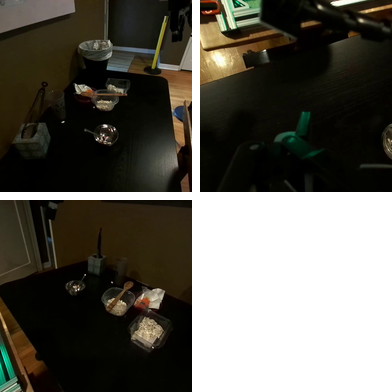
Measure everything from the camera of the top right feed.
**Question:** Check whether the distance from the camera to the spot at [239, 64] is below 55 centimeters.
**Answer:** no

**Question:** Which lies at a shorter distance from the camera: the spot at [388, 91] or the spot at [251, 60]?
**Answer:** the spot at [388, 91]

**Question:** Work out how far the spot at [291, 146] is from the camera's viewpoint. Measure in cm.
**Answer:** 11.2 centimeters

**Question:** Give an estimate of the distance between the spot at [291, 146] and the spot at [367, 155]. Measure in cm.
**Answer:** 59.1 centimeters

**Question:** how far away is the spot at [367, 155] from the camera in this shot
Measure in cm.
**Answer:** 63.2 centimeters

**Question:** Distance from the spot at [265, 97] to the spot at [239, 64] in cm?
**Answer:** 76.8 centimeters

